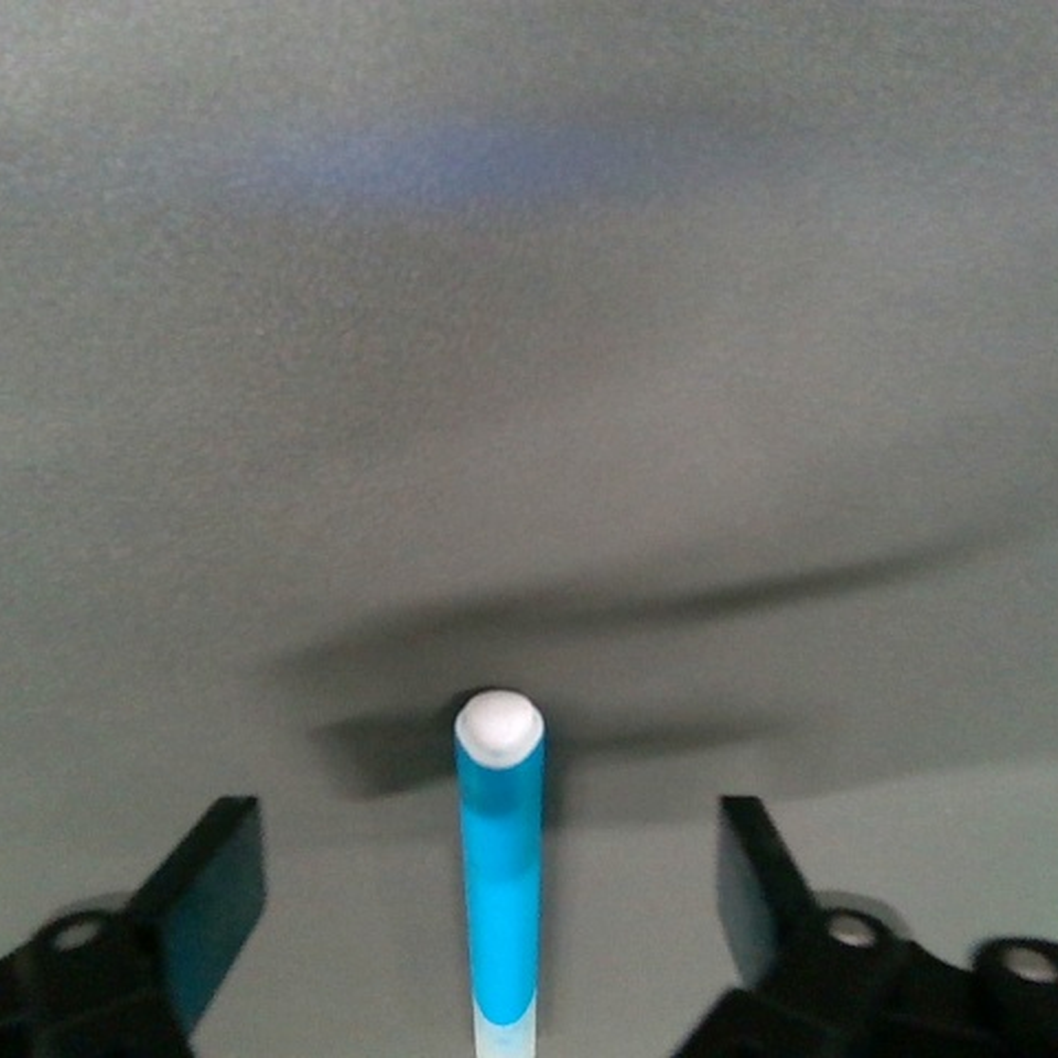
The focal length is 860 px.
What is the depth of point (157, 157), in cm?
9.8
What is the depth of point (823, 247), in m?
0.104
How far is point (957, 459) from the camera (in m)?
0.121
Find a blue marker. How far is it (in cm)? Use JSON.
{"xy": [501, 728], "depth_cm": 14.3}
